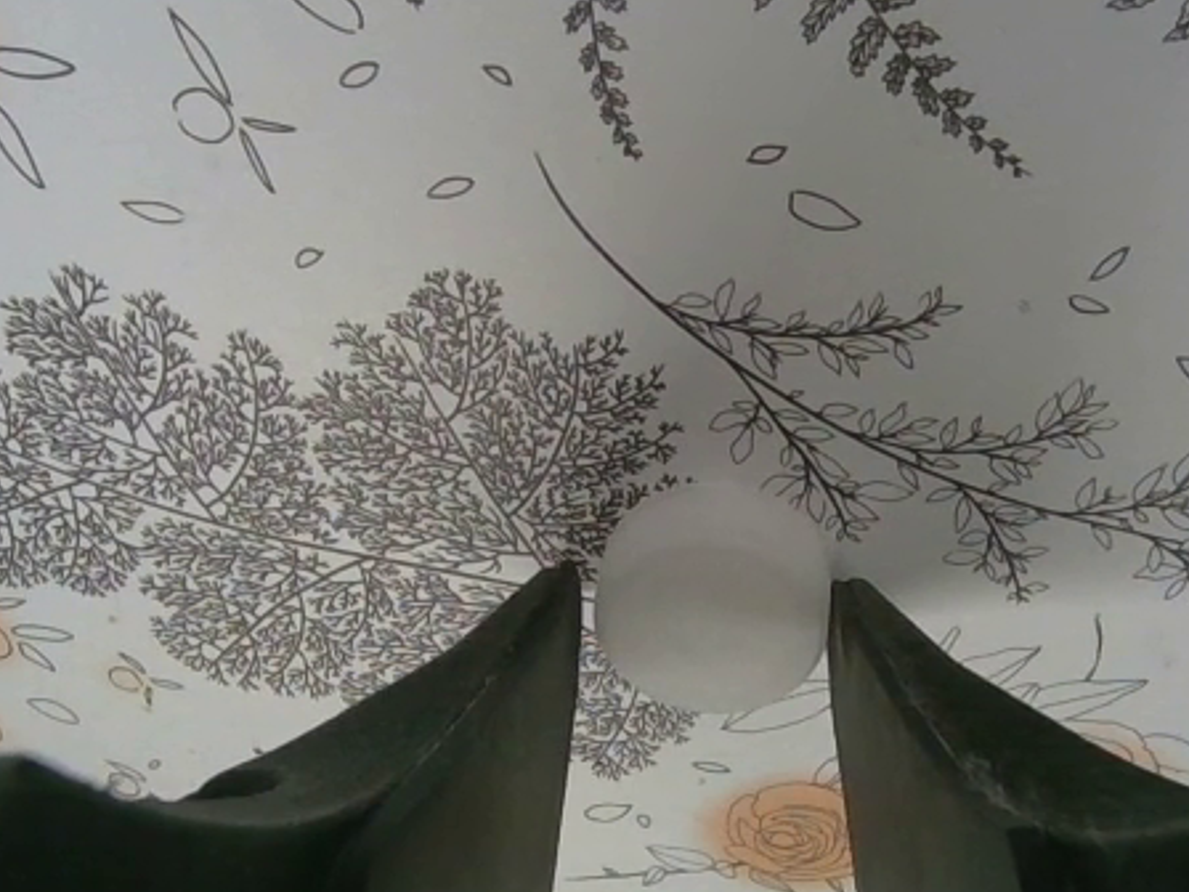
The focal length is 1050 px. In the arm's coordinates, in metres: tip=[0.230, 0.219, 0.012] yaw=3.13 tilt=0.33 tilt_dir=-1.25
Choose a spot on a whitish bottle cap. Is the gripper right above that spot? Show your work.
Whitish bottle cap: at (709, 593)
Spot straight below the gripper: (701, 594)
Error right in the image ~ 0.003 m
Error up in the image ~ 0.007 m
Image right, in the arm's axes = (cos(yaw), sin(yaw)) = (cos(3.13), sin(3.13)) = (-1.000, 0.012)
Image up, in the arm's axes = (-sin(yaw), cos(yaw)) = (-0.012, -1.000)
Move = error right * image right + error up * image up = 0.003 * (-1.000, 0.012) + 0.007 * (-0.012, -1.000) = (-0.003, -0.007) m
New position = tip + move = (0.230, 0.219) + (-0.003, -0.007) = (0.227, 0.212) m
Length of the move = sqrt((-0.003)**2 + (-0.007)**2) = 0.008 m
Lined up (within 0.02 m)? 0.008 < 0.02, so yes
